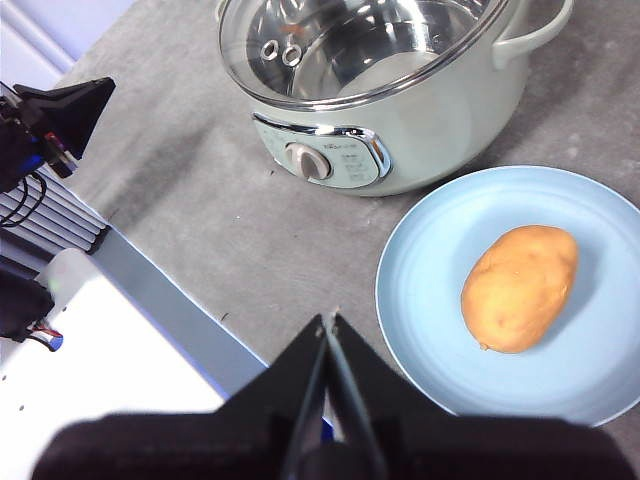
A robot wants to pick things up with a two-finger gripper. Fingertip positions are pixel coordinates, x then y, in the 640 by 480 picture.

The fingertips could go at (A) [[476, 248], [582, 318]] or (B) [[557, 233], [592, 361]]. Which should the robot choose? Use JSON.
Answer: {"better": "A", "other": "slips"}

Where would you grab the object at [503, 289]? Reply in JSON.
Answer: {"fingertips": [[468, 258], [574, 326]]}

